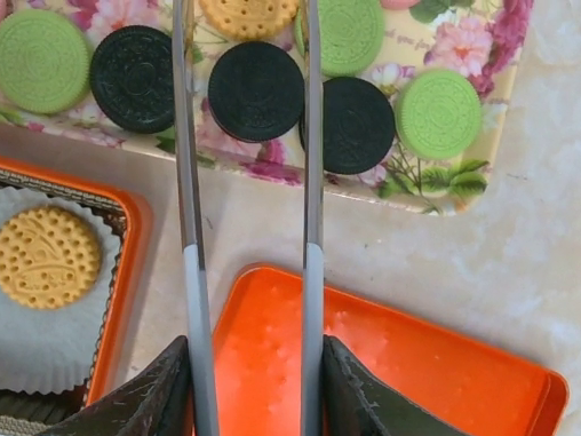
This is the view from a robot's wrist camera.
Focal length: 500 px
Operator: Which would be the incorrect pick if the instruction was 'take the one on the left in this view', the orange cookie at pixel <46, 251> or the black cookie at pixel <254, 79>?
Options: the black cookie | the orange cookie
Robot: the black cookie
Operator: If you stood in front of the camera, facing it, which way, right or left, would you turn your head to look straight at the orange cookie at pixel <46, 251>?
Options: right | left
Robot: right
